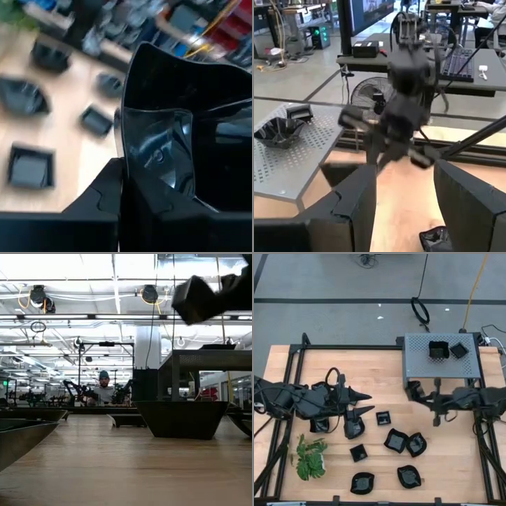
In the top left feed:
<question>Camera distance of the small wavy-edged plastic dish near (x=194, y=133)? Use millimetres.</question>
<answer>160 mm</answer>
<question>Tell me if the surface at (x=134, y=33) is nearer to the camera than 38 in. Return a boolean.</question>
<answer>false</answer>
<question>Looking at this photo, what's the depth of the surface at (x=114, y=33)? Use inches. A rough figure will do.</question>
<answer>88 in</answer>
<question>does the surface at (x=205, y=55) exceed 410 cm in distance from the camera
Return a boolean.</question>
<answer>false</answer>
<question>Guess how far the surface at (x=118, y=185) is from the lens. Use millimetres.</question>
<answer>75 mm</answer>
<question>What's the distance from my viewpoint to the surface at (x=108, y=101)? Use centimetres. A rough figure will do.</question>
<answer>52 cm</answer>
